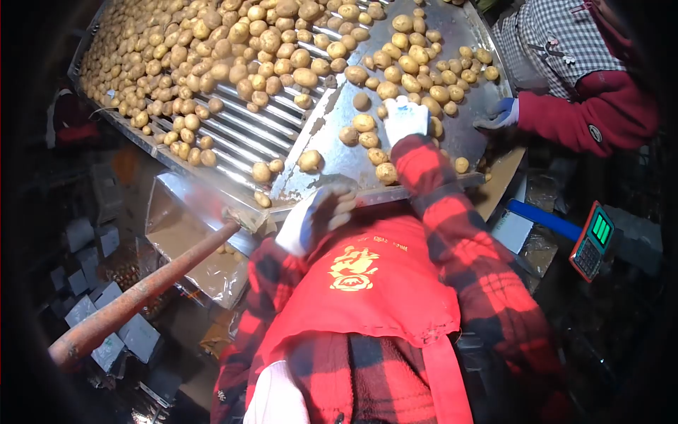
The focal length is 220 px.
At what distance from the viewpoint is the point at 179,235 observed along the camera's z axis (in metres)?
0.76

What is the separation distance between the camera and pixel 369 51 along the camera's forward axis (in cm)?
42.0

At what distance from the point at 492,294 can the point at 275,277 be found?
313mm

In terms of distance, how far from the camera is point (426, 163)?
329mm

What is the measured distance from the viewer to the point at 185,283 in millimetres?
725

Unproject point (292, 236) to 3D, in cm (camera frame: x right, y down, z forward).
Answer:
(-9.1, 4.7, 35.5)

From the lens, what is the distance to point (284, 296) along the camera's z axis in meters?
0.33

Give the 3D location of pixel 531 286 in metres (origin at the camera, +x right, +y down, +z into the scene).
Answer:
(0.999, 0.424, 0.790)

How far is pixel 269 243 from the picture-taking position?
35.6 cm

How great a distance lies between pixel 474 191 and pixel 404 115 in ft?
1.68

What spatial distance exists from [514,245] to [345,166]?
0.88m

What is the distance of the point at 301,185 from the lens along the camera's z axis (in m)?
0.51

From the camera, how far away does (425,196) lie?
0.33 metres

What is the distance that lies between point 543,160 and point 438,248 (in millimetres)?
1209

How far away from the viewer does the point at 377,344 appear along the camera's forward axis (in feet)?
0.51

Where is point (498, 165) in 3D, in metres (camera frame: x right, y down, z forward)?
(0.567, -0.157, 0.653)
